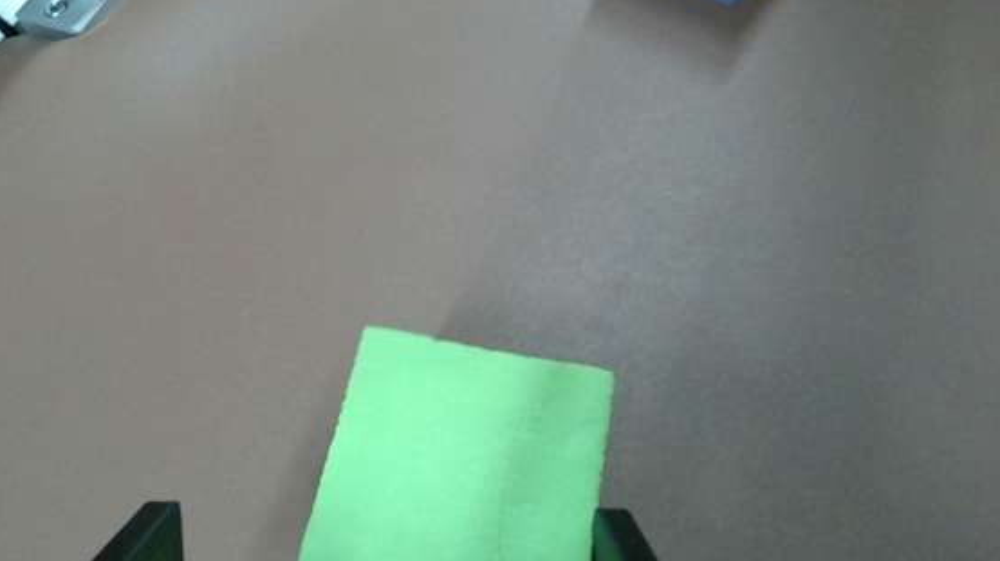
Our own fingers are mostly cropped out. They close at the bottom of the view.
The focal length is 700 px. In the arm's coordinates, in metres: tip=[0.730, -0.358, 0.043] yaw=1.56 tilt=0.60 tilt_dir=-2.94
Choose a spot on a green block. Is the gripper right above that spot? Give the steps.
Green block: at (462, 498)
Where the gripper would land: (387, 544)
Offset right in the picture ≈ 0.020 m
Offset up in the picture ≈ 0.006 m
Picture right, in the arm's axes = (cos(yaw), sin(yaw)) = (cos(1.56), sin(1.56)) = (0.011, 1.000)
Picture up, in the arm's axes = (-sin(yaw), cos(yaw)) = (-1.000, 0.011)
Move = offset right × picture right + offset up × picture up = 0.020 × (0.011, 1.000) + 0.006 × (-1.000, 0.011) = (-0.006, 0.020) m
Target = tip + move = (0.730, -0.358) + (-0.006, 0.020) = (0.724, -0.338) m
Distance to move = √((-0.006)² + 0.020²) = 0.021 m
Lined up (within 0.02 m)? 0.021 ≥ 0.02, so no
